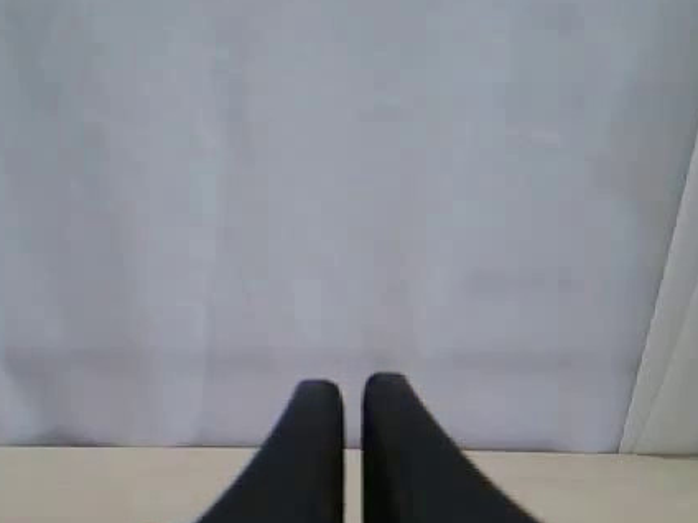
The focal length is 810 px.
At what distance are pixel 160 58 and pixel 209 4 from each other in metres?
0.070

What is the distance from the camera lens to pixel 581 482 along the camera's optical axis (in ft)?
2.900

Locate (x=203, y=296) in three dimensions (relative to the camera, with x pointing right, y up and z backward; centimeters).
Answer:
(-15.6, -3.8, -86.1)

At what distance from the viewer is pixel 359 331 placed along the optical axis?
0.879 metres

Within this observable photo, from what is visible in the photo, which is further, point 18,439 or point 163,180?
point 18,439

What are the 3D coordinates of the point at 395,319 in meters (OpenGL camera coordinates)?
(0.050, -0.063, -0.875)

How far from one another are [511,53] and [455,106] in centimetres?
7.0

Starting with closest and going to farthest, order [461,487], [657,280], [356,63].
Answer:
[461,487]
[356,63]
[657,280]

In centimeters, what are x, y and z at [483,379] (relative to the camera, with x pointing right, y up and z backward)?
(14.8, -13.0, -90.4)

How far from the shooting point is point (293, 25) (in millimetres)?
758

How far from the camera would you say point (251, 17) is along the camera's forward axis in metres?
0.754

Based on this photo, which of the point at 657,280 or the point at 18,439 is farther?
the point at 18,439

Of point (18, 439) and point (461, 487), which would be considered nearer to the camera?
point (461, 487)

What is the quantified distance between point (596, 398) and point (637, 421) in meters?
0.053

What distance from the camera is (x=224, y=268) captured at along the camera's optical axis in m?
0.849

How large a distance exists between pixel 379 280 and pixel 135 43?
0.340 m

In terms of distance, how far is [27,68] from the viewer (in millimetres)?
768

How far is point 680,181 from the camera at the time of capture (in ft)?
2.702

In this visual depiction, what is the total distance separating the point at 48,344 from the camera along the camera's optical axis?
0.879 metres

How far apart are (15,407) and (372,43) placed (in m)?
0.562

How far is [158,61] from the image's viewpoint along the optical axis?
768 mm

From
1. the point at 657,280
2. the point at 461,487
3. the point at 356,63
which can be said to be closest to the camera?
the point at 461,487

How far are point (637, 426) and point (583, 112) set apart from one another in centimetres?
36.4
